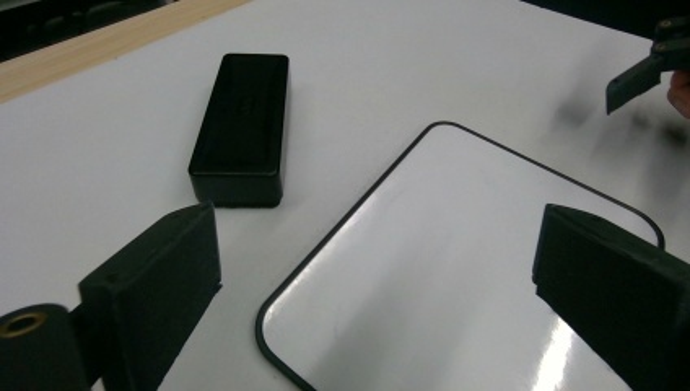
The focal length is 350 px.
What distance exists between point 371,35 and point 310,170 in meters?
0.191

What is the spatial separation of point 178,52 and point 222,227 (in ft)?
0.643

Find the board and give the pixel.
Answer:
(454,269)

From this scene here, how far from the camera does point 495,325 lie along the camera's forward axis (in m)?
0.172

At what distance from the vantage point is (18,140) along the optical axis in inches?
9.13

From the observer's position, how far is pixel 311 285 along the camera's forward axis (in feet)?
0.586

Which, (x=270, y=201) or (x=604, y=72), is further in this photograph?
(x=604, y=72)

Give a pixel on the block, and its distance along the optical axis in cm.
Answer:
[241,123], 21.4 cm

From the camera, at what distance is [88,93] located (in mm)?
267

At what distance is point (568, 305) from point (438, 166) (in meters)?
0.164

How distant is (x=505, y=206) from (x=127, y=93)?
0.936ft

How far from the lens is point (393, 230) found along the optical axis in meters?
0.203

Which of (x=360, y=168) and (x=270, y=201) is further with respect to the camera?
(x=360, y=168)

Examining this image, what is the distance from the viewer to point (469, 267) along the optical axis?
0.191 meters

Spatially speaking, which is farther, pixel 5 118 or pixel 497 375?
pixel 5 118

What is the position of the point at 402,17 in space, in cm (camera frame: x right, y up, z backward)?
(6.2, 19.1, -37.7)

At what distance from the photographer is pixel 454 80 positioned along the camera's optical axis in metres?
0.312

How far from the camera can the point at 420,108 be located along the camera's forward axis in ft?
0.930

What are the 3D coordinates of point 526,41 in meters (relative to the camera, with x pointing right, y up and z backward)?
(0.189, 0.160, -0.365)
